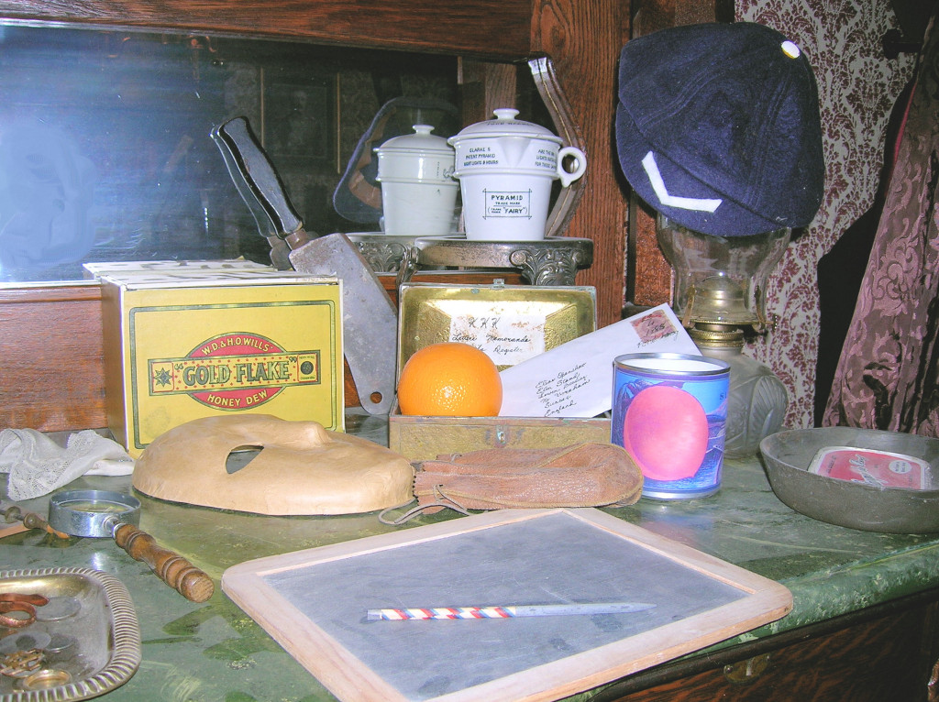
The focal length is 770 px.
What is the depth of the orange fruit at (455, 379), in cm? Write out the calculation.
Edge pixels: (397, 384), (501, 383)
True size ≈ 10.2 cm
Apparent size = √((501 − 397)² + (384 − 383)²) = 104 px
Depth = focal length × true size ÷ apparent size = 770 × 10.2 ÷ 104 = 75.5 cm
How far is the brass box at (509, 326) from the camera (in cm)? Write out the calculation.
Edge pixels: (398, 324), (597, 324)
True size ≈ 23.9 cm
Apparent size = 597 − 398 = 199 px
Depth = focal length × true size ÷ apparent size = 770 × 23.9 ÷ 199 = 92.5 cm
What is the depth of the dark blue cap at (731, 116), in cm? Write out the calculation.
Edge pixels: (718, 22), (718, 236)
True size ≈ 23.6 cm
Apparent size = 236 − 22 = 214 px
Depth = focal length × true size ÷ apparent size = 770 × 23.6 ÷ 214 = 84.9 cm
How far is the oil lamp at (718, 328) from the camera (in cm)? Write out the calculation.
Edge pixels: (733, 237), (728, 457)
True size ≈ 24.5 cm
Apparent size = √((733 − 728)² + (457 − 237)²) = 220 px
Depth = focal length × true size ÷ apparent size = 770 × 24.5 ÷ 220 = 85.8 cm
